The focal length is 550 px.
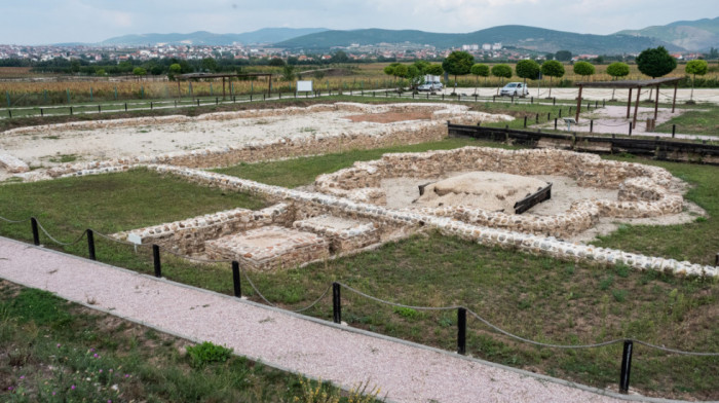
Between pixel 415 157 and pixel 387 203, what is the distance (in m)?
4.26

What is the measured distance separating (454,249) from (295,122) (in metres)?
23.5

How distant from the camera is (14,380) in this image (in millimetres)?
5168

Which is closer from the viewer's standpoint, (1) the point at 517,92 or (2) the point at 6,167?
(2) the point at 6,167

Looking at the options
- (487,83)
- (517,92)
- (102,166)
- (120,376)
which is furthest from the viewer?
(487,83)

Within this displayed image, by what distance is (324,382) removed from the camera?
5617mm

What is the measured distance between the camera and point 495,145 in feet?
79.7

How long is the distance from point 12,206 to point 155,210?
3.38 meters

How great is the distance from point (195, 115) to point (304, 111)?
7.72m

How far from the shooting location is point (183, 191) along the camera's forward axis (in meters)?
15.4

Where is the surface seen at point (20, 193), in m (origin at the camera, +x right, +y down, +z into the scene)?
(-9.05, -0.21, 14.77)

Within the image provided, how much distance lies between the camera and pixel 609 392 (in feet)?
18.2

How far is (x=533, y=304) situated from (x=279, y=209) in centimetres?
683

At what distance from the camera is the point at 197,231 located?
11.6m

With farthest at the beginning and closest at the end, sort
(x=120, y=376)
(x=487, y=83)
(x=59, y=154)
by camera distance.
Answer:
(x=487, y=83)
(x=59, y=154)
(x=120, y=376)

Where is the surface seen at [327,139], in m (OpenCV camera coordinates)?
(-1.40, -2.68, 23.92)

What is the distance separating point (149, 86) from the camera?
48000 mm

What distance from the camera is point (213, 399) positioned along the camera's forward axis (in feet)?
16.7

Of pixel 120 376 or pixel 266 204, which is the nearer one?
pixel 120 376

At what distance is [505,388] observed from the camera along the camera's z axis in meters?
5.58

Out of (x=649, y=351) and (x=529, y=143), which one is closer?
(x=649, y=351)

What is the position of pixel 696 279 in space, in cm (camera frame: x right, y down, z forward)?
(539, 124, 885)

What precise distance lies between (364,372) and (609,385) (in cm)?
258
